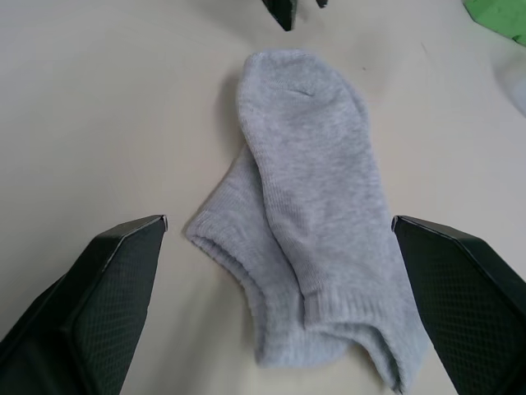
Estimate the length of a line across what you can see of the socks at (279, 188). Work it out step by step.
Actual size ≈ 16.6 cm
Endpoints: (245, 62), (327, 361)
Apparent size = √((327 − 245)² + (361 − 62)²) = 310 px
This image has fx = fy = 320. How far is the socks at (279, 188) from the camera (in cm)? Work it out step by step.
Depth = focal length × actual size / apparent size = 320 × 16.6 / 310 = 17.1 cm
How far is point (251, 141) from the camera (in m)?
0.167
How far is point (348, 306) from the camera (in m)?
0.132
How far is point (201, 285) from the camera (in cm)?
13.9
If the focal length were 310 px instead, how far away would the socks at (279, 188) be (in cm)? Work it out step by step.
Depth = focal length × actual size / apparent size = 310 × 16.6 / 310 = 16.6 cm
